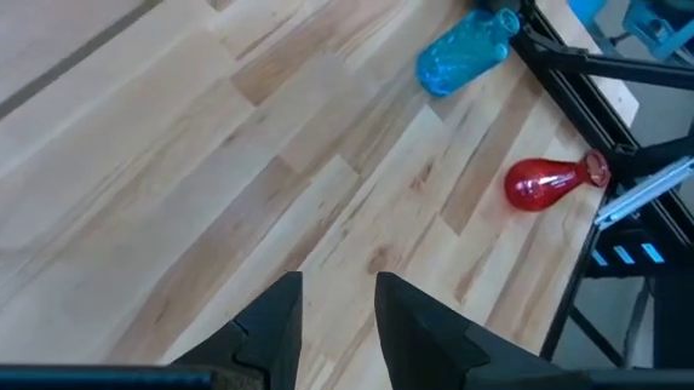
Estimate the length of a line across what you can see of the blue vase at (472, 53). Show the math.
True size ≈ 5.9 cm
Edges: (452, 28), (486, 70)
Size in pixels = √((486 − 452)² + (70 − 28)²) = 54 px
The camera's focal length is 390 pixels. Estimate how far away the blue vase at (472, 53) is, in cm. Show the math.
Distance = focal length × true size ÷ size in pixels = 390 × 5.9 ÷ 54 = 42.6 cm
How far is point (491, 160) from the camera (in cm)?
50.9
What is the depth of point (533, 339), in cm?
48.8
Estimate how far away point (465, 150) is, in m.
0.493
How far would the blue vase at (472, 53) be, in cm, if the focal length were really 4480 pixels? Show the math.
Distance = focal length × true size ÷ size in pixels = 4480 × 5.9 ÷ 54 = 489.5 cm
